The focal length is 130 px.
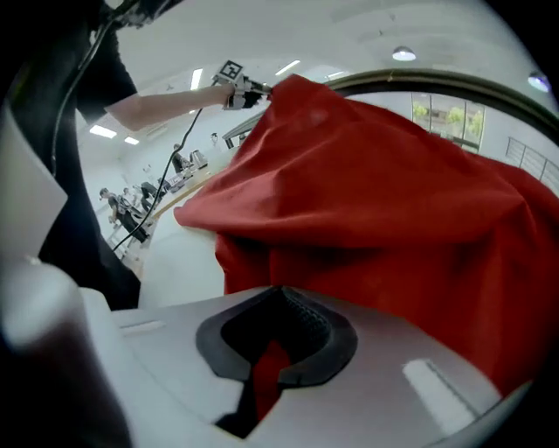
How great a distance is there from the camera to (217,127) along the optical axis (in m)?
5.249

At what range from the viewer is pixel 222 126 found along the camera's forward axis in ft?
17.574

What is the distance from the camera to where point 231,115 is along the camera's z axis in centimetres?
534.4

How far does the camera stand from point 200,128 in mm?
4885
